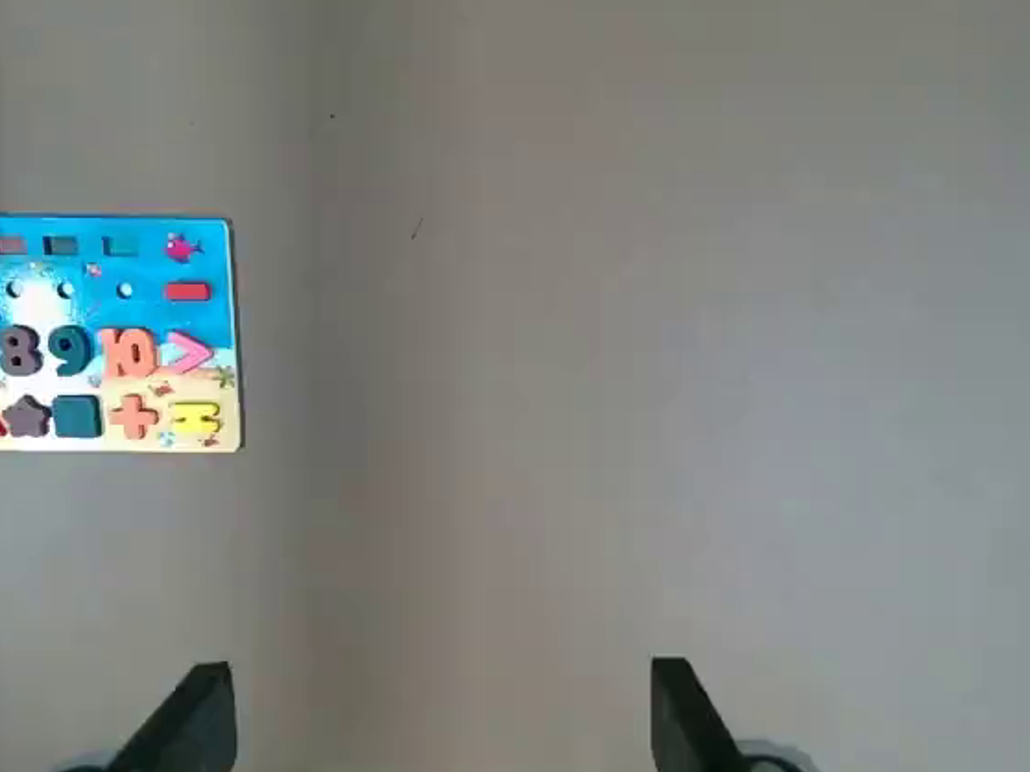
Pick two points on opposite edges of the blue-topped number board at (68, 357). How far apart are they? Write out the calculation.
Actual size ≈ 17.8 cm
Endpoints: (68, 217), (68, 449)
Apparent size = 449 - 217 = 232 px
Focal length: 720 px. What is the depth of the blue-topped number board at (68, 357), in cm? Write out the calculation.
Depth = focal length · actual size / apparent size = 720 · 17.8 / 232 = 55.2 cm
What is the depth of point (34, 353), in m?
0.541
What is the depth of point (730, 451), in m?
0.560
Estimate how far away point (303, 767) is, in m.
0.620
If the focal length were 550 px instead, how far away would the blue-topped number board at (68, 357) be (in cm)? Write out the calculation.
Depth = focal length · actual size / apparent size = 550 · 17.8 / 232 = 42.2 cm
